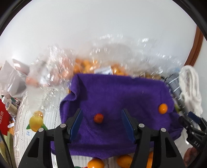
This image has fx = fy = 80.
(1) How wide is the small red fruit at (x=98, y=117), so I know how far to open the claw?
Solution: Around 2.1 centimeters
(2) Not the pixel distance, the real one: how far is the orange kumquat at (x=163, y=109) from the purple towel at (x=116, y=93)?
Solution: Around 15.9 centimeters
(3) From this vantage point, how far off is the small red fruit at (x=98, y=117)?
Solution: Around 16.5 centimeters
